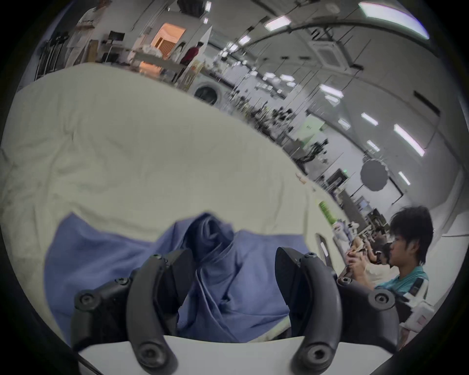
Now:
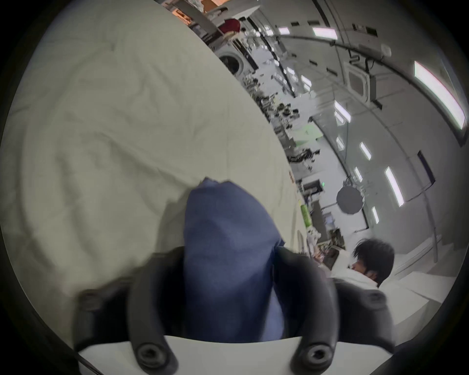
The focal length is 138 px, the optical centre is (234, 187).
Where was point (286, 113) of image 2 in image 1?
[282, 117]
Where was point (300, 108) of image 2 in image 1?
[293, 106]
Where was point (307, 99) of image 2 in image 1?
[296, 95]
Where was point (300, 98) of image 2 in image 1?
[289, 96]
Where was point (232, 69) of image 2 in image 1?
[212, 98]
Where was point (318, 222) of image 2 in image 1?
[352, 212]
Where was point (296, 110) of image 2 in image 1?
[290, 110]
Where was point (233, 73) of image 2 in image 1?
[214, 100]
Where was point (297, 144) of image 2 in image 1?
[305, 142]
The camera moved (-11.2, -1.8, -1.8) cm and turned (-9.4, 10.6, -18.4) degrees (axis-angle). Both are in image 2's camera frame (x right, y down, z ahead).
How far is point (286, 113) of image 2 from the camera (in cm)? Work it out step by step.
In image 1: (282, 117)
Lens distortion: too large to triangulate
Depth ≈ 450.4 cm
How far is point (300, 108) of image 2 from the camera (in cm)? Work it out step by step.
In image 1: (293, 106)
Lens distortion: too large to triangulate
Depth ≈ 608.4 cm
